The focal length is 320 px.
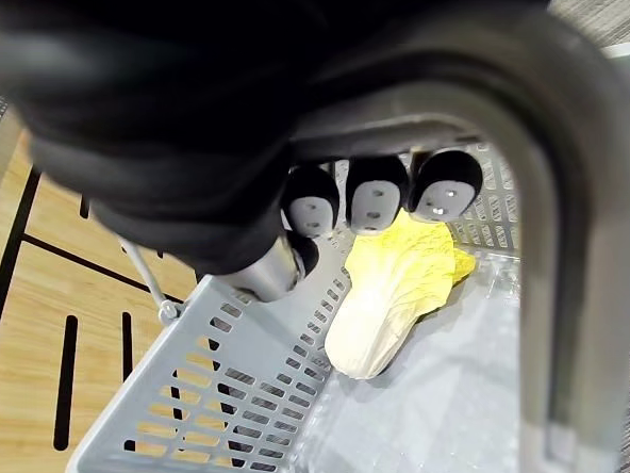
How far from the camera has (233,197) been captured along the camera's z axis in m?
0.064

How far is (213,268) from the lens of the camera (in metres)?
0.085

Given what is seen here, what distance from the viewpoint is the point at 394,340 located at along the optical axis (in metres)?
0.284

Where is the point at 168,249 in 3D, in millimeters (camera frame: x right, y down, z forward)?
(-33, 3, 73)

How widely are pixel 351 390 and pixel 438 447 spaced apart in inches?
3.22

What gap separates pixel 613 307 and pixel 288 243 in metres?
0.077

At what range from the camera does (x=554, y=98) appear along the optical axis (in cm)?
4.5

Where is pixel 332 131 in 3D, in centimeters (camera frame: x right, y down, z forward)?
(0.4, -2.2, 6.6)

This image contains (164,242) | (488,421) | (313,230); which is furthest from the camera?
(488,421)

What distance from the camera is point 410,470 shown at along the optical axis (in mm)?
252

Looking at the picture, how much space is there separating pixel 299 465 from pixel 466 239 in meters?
0.253

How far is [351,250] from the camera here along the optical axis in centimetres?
30.7

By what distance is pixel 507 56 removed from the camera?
4.6 centimetres

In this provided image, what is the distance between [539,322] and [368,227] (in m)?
0.058

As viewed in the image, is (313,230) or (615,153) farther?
(313,230)

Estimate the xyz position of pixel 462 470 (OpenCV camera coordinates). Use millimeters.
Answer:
(110, 174, 233)

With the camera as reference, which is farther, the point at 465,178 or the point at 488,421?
the point at 488,421

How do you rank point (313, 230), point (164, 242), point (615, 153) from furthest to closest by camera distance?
point (313, 230)
point (164, 242)
point (615, 153)

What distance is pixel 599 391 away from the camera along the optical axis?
61 millimetres

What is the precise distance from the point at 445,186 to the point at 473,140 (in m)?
0.033

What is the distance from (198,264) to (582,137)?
7.9 centimetres

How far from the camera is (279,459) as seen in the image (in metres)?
0.275
